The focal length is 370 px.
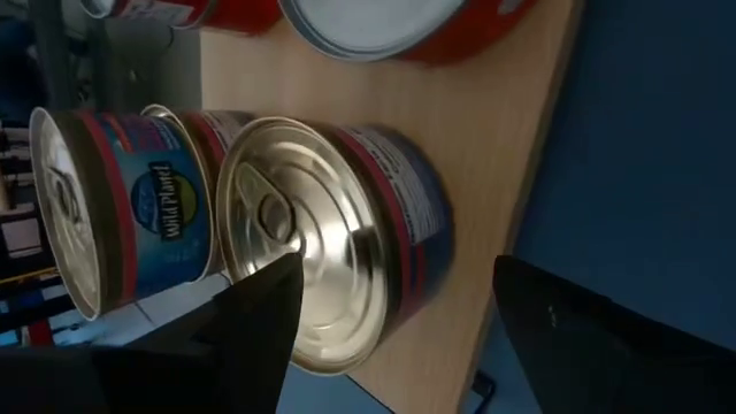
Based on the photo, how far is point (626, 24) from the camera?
0.395 ft

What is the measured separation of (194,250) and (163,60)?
7.517 feet

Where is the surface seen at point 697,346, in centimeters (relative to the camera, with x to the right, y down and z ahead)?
(5.3, 2.2, 6.0)

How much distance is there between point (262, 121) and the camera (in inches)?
4.62

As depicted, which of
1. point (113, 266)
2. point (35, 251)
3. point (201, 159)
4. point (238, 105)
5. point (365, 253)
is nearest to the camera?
point (365, 253)

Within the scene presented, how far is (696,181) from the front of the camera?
11.7cm

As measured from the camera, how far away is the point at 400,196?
0.355 ft

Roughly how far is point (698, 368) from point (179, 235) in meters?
0.151

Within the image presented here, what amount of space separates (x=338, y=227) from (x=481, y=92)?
60mm

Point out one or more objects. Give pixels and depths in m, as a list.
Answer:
- gold-lidded tin (334,242): 0.107 m
- board (506,150): 0.113 m

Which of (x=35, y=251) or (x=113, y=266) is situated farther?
(x=35, y=251)

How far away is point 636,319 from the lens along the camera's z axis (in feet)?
0.228

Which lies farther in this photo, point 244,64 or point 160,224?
point 244,64

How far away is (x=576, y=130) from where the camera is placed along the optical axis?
0.447 feet

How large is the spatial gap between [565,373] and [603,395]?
0.033 ft

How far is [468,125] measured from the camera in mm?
119

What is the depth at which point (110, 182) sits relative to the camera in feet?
0.418

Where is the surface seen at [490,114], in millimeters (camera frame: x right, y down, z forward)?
(37, -29, 114)
